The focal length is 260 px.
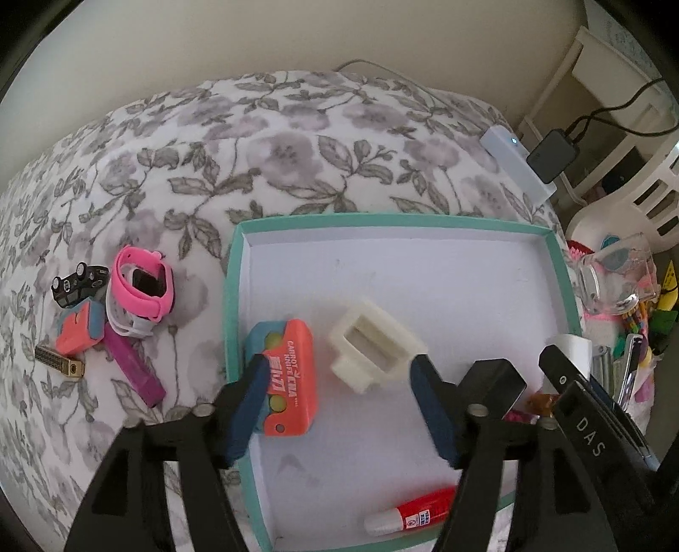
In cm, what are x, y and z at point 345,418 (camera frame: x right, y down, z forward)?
(0.5, 8.3, 15.7)

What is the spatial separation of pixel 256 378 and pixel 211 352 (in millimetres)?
91

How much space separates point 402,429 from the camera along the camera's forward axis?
0.16m

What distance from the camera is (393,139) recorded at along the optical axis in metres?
0.24

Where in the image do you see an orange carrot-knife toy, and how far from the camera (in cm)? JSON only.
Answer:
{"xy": [289, 378], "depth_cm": 14.1}

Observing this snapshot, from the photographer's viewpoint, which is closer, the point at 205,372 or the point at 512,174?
the point at 205,372

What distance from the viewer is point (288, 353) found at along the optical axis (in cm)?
14.6

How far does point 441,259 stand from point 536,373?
141 millimetres

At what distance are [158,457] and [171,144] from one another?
306mm

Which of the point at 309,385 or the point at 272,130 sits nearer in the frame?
the point at 309,385

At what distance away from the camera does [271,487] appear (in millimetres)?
137

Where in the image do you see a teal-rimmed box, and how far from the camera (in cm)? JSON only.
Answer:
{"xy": [229, 297], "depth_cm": 14.9}

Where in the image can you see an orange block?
(81, 329)

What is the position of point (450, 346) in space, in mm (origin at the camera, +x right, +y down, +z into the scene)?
(83, 41, 179)

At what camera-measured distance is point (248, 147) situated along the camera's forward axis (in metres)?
0.22

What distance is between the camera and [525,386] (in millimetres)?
131

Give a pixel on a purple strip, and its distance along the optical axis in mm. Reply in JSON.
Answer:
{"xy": [134, 367], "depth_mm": 144}

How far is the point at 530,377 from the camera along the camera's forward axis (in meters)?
0.18

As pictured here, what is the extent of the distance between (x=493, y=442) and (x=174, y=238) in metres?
0.24

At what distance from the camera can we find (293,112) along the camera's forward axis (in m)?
0.24

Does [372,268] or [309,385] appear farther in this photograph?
[372,268]

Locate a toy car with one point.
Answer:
(79, 283)

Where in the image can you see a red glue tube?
(412,514)
